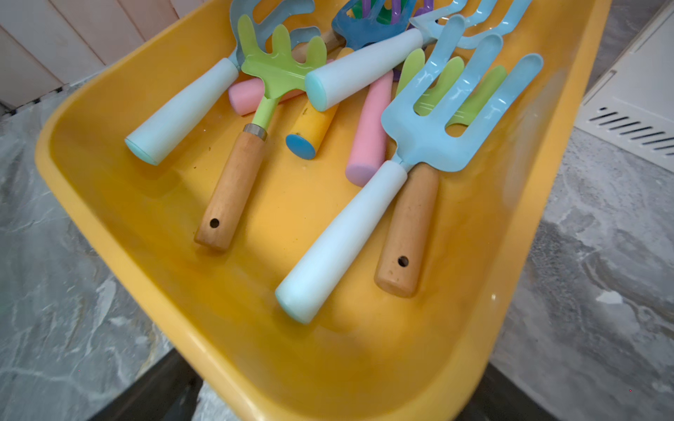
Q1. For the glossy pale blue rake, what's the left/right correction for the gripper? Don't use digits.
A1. Six centimetres to the right

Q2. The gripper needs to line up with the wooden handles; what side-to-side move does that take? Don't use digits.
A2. Six centimetres to the left

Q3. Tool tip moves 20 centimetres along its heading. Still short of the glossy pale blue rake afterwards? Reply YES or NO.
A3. NO

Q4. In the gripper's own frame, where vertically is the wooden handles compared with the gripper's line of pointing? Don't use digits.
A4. Three centimetres up

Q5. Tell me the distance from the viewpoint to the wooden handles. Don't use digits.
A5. Fifteen centimetres

